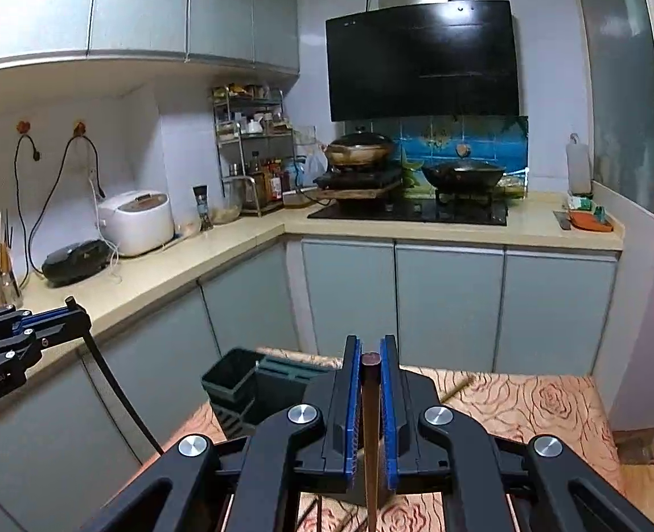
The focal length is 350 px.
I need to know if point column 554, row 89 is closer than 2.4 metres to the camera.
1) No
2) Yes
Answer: 2
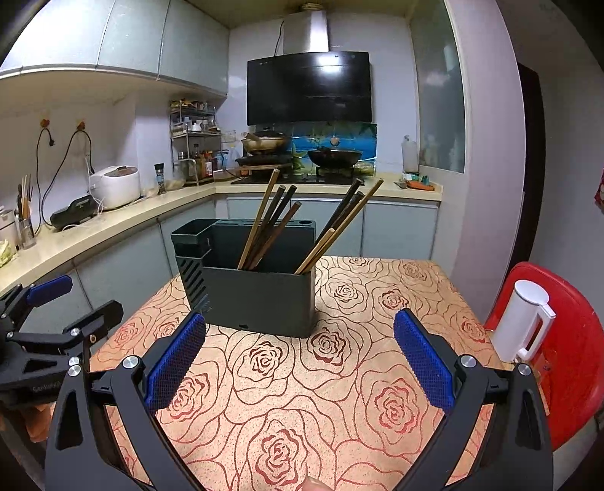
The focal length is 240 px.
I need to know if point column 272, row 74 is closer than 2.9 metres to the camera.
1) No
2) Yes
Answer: 2
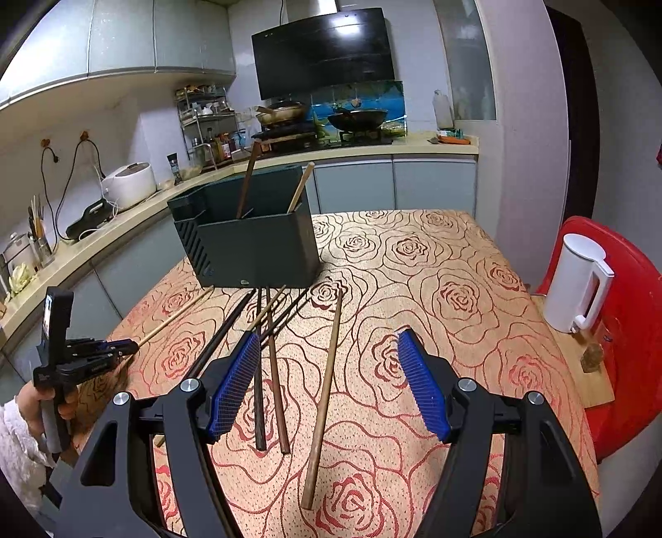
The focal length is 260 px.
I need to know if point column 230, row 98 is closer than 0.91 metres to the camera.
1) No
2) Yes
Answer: 1
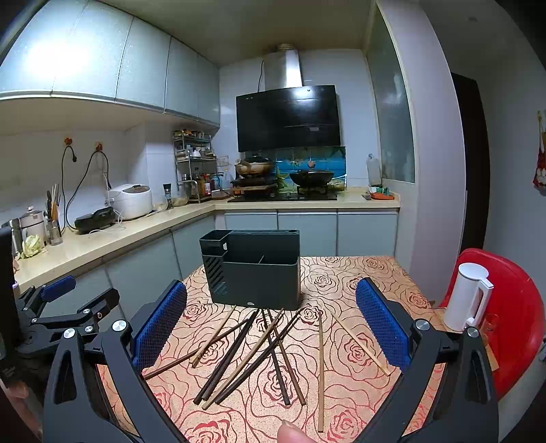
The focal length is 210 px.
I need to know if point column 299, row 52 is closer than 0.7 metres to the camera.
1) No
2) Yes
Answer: 1
